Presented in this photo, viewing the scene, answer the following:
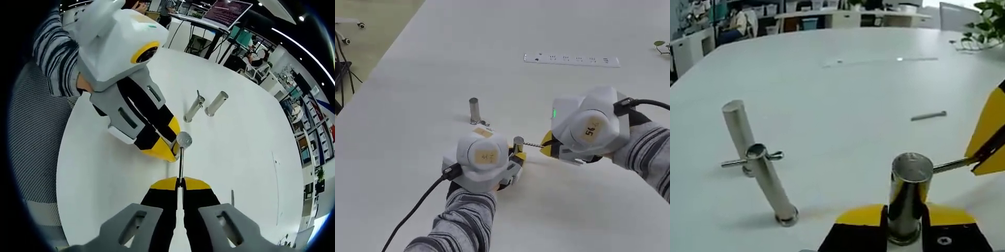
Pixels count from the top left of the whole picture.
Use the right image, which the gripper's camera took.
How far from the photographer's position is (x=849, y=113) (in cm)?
25.4

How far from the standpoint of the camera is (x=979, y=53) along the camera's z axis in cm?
55.7

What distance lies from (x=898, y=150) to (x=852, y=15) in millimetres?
2698

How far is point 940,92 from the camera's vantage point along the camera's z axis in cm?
29.4

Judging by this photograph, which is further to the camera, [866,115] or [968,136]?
[866,115]

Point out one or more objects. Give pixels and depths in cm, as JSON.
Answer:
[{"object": "metal pin", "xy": [910, 186], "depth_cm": 8.7}, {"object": "loose cotter pin", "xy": [927, 115], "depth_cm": 23.7}]

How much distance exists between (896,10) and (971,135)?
3597mm

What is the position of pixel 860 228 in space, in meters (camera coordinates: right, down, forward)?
(0.007, 0.044, 0.082)

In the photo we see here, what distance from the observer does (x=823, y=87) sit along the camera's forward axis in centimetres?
32.7

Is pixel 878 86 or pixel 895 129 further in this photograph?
pixel 878 86

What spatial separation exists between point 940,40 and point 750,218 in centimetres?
88.0

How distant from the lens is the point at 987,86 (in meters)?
0.311

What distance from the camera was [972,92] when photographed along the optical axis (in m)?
0.292

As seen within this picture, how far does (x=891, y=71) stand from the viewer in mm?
375

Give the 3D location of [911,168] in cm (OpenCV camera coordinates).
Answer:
(3.4, 2.0, 9.2)

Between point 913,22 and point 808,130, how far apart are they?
325.2 centimetres

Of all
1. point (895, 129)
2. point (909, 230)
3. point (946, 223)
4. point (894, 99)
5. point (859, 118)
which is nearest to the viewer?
point (946, 223)

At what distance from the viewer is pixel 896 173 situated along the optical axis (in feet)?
0.299
